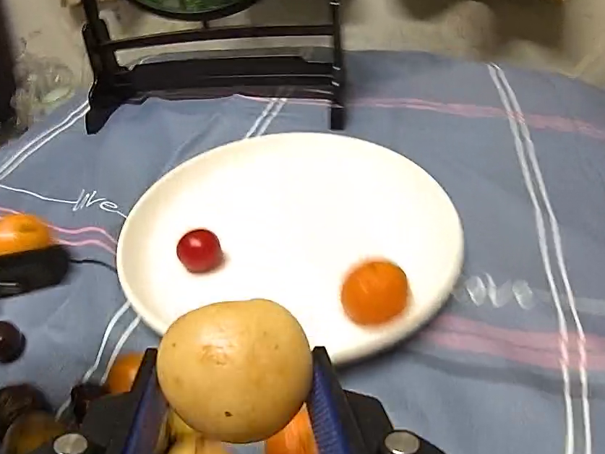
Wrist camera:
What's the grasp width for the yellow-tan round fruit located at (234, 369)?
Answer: 36 millimetres.
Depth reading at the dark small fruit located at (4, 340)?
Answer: 291 millimetres.
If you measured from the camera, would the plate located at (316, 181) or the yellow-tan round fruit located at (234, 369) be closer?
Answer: The yellow-tan round fruit.
